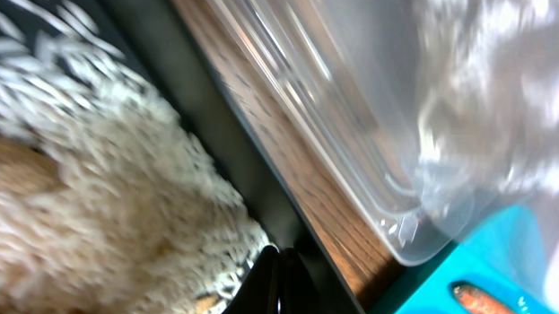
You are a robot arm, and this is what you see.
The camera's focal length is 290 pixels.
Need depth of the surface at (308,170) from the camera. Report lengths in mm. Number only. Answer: 113
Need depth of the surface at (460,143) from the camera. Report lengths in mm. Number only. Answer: 149
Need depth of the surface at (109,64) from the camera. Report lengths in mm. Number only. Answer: 80
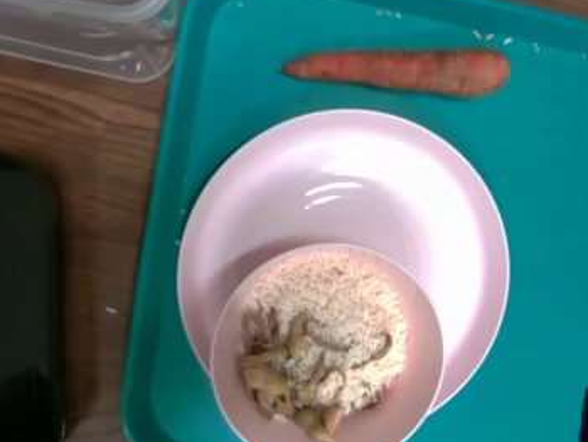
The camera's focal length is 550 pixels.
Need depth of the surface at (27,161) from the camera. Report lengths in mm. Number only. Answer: 305
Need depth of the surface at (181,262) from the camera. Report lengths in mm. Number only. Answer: 304
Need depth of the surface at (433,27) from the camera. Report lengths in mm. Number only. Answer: 311
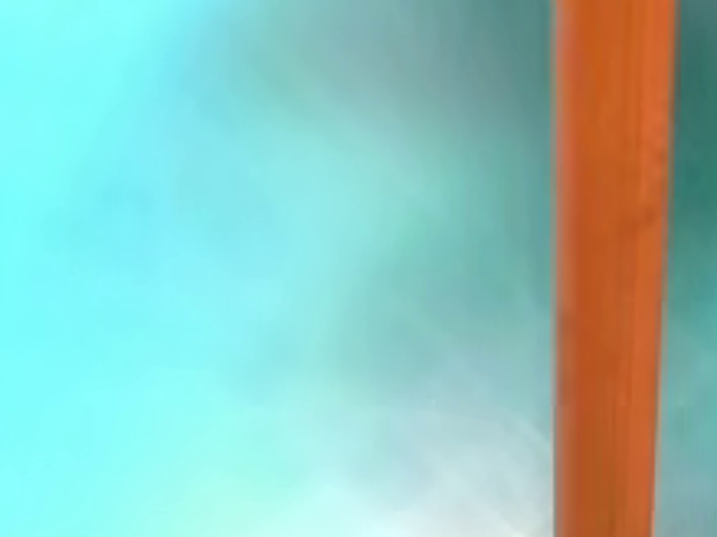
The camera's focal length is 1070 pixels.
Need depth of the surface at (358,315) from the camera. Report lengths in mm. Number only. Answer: 139
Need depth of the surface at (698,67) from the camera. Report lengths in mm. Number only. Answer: 121
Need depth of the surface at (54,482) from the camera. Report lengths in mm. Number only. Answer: 156
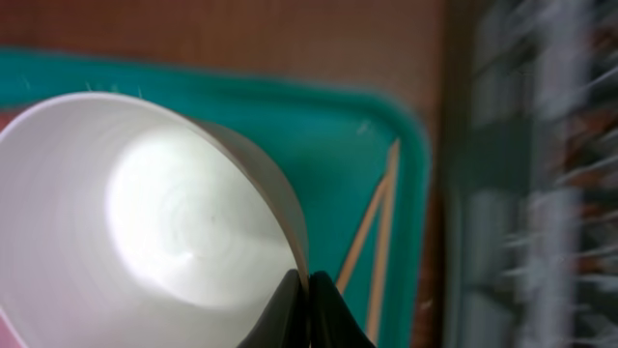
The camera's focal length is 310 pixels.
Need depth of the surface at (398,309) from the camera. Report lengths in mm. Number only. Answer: 202
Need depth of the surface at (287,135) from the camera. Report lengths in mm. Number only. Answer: 214
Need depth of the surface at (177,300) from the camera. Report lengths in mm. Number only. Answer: 142
